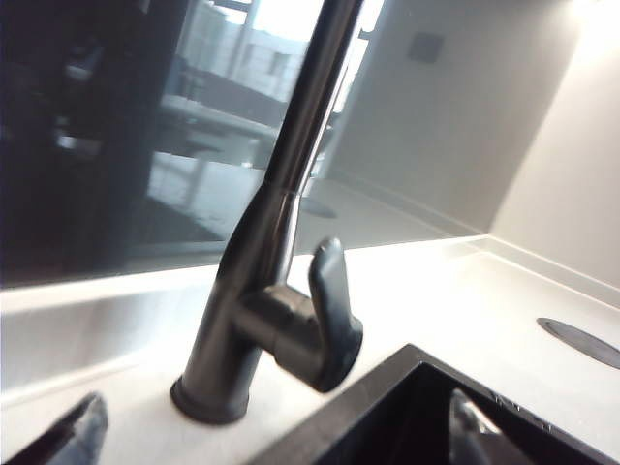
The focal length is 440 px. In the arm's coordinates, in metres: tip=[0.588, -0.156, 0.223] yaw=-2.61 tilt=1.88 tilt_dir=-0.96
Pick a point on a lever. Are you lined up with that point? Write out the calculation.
Lever: at (328, 311)
Going straight down, the gripper lands: below the image
Gap right in the image ≈ 0.016 m
Gap up in the image ≈ 0.088 m
Image right, in the arm's axes = (cos(yaw), sin(yaw)) = (cos(-2.61), sin(-2.61)) = (-0.862, -0.507)
Image up, in the arm's axes = (-sin(yaw), cos(yaw)) = (0.507, -0.862)
Move = gap right × image right + gap up × image up = 0.016 × (-0.862, -0.507) + 0.088 × (0.507, -0.862) = (0.031, -0.084) m
Target = tip + move = (0.588, -0.156) + (0.031, -0.084) = (0.619, -0.240) m
Length of the move = √(0.031² + (-0.084)²) = 0.090 m
Lined up (within 0.02 m)? 0.090 ≥ 0.02, so no
